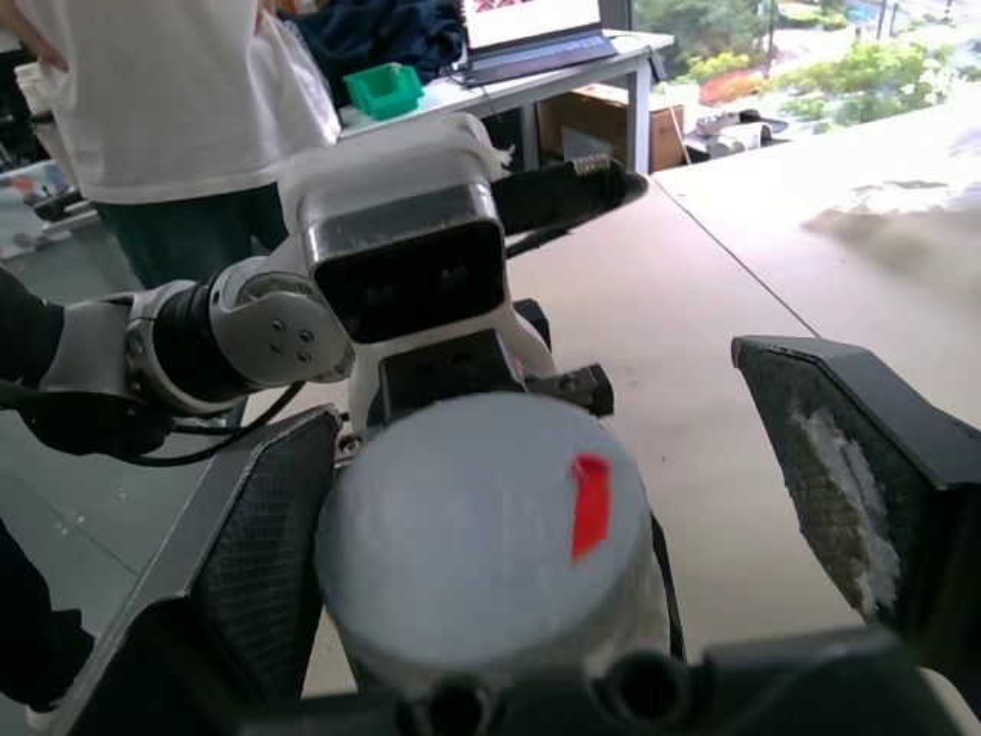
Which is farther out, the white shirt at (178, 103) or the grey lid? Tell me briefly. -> That's the white shirt.
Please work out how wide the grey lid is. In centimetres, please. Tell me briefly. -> About 4.6 cm, judging by the image.
